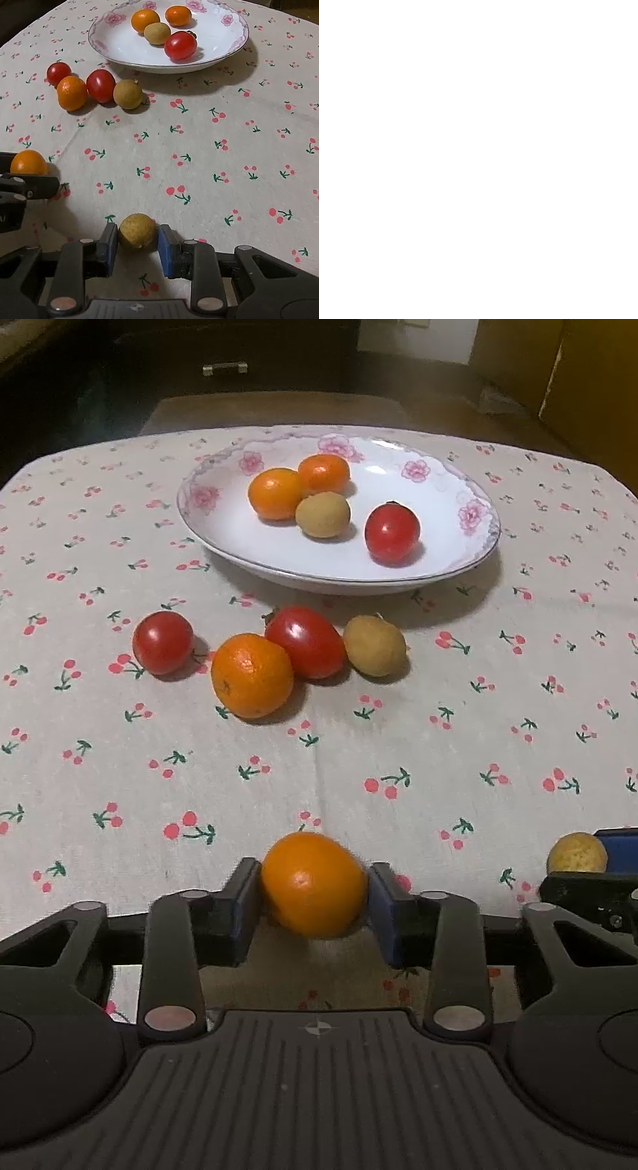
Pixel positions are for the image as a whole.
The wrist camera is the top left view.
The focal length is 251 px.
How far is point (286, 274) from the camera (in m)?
0.067
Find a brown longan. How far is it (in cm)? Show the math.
Position in the image: (137, 232)
Edge pixels: (137, 250), (139, 213)
Apparent size = sqrt((139 - 137)^2 + (250 - 213)^2) = 37 px
Actual size ≈ 2.2 cm
Depth = focal length * actual size / apparent size = 251 * 2.2 / 37 = 14.9 cm
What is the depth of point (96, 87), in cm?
23.1
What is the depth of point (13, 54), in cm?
32.9
